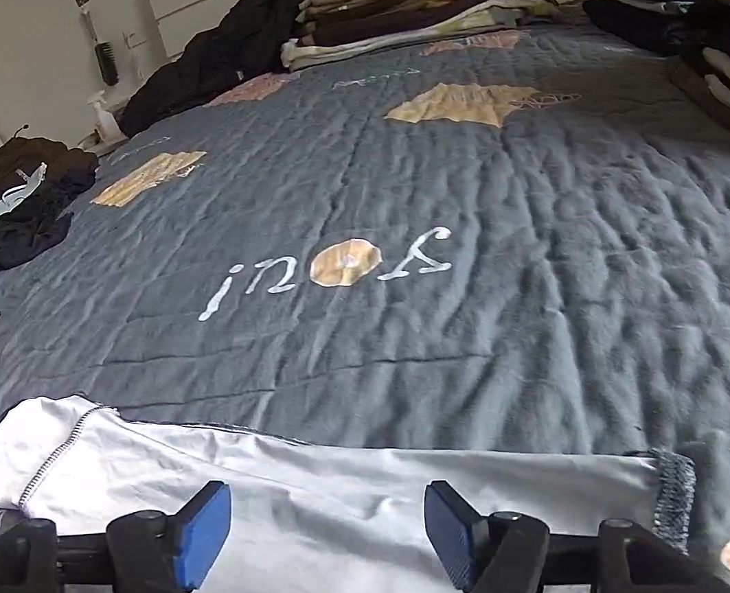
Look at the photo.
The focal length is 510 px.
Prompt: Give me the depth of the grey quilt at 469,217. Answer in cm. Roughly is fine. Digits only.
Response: 42

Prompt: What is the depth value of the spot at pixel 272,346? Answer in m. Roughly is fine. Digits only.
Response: 0.34

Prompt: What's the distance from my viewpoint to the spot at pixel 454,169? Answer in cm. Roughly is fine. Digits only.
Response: 51

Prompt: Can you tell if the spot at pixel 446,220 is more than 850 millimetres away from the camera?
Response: no

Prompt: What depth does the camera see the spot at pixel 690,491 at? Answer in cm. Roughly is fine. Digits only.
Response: 16

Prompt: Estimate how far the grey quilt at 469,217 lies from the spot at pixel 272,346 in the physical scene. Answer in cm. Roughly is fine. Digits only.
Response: 20

